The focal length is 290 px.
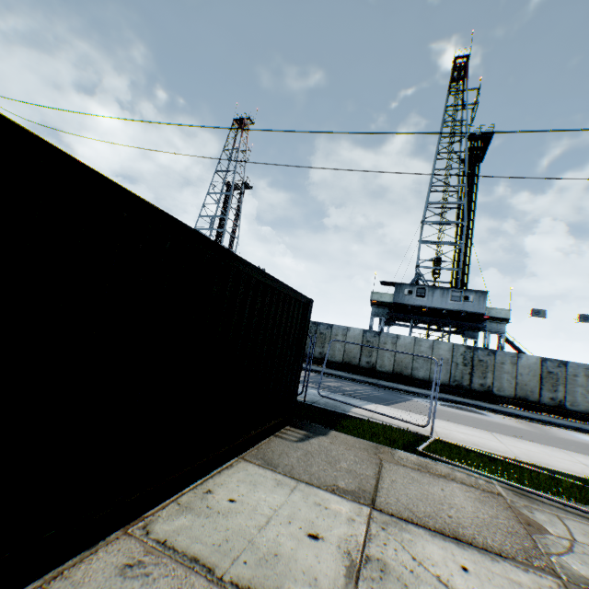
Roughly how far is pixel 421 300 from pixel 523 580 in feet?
76.8

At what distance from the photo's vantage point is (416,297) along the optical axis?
2495 centimetres

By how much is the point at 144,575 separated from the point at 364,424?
6.67 meters

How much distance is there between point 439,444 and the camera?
23.7 feet

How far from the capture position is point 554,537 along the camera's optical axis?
4012mm

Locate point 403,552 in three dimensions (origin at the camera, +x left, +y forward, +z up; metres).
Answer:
(-1.16, 3.14, -2.76)

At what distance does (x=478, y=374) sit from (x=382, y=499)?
18.9 meters

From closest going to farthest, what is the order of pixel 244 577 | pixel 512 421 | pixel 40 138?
pixel 40 138 < pixel 244 577 < pixel 512 421

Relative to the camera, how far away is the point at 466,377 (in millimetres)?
19625

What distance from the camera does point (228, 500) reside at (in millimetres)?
3516

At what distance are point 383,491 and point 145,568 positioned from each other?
3327mm

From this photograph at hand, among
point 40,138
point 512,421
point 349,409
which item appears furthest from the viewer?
point 512,421

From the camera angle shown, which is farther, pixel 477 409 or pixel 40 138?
pixel 477 409

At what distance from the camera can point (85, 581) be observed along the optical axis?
2.19 meters

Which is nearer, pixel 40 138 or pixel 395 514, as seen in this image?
pixel 40 138

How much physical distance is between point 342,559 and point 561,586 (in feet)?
7.71

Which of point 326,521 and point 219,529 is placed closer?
point 219,529

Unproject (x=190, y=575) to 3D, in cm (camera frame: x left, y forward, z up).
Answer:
(84, 240, -229)

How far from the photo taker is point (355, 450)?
19.5 feet

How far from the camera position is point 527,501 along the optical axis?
16.5 feet

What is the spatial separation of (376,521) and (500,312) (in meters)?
25.5

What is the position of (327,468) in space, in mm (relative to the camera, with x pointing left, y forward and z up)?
(-539, 4859, -2878)

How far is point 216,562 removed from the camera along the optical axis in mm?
2574
